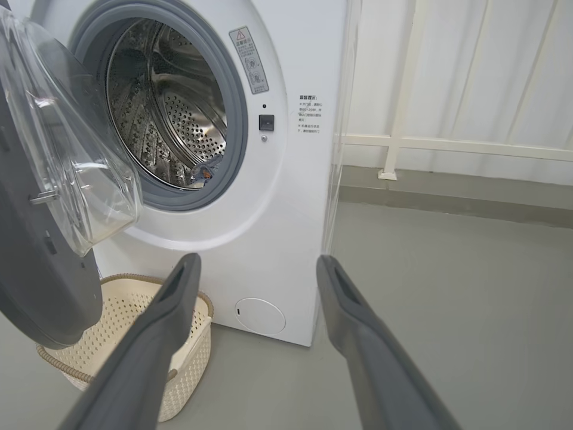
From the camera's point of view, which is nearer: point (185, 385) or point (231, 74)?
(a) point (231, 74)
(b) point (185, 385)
(a)

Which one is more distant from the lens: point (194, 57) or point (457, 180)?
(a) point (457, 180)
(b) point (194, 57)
(a)

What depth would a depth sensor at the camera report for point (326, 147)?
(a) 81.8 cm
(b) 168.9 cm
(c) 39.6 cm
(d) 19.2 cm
(c)

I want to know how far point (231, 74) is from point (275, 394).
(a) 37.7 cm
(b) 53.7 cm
(b)

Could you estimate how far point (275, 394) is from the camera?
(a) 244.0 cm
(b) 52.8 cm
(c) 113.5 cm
(b)

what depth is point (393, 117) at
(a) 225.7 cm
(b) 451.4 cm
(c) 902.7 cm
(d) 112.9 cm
(d)

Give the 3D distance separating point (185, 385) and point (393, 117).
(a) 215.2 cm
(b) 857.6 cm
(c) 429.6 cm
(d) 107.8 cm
(d)

